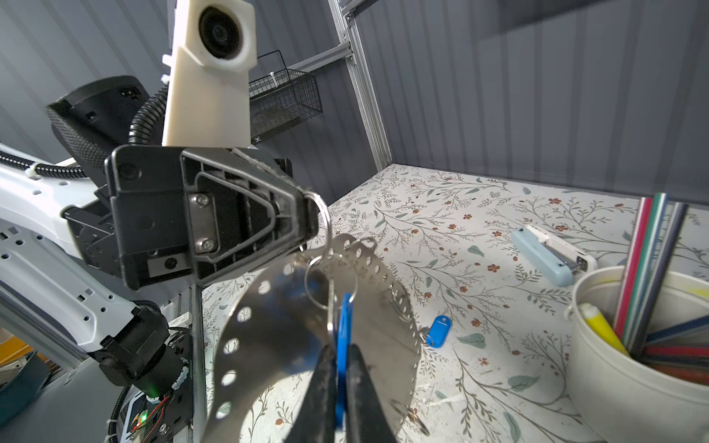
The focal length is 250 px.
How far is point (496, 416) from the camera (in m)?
0.25
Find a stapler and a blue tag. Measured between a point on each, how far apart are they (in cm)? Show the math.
Stapler: pixel (552, 254), depth: about 34.1 cm
Blue tag: pixel (441, 323), depth: about 34.8 cm
Difference in the image plane: about 17.6 cm
Depth difference = 34.8 - 34.1 = 0.7 cm
Distance = sqrt(difference in the image plane^2 + depth difference^2) = sqrt(17.6^2 + 0.7^2) = 17.6 cm
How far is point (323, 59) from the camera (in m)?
0.74
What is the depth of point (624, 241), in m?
0.35
